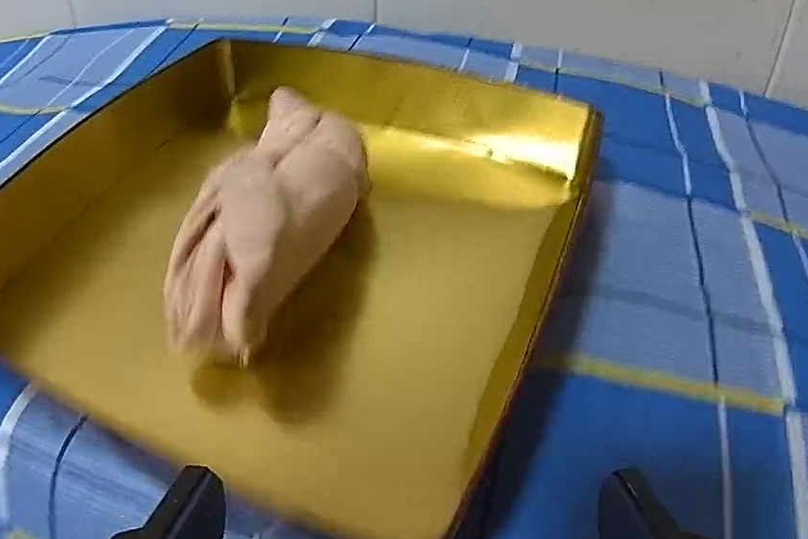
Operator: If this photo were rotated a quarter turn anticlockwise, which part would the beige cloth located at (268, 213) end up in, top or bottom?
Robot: bottom
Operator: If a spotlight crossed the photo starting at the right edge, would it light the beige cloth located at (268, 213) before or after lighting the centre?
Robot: after
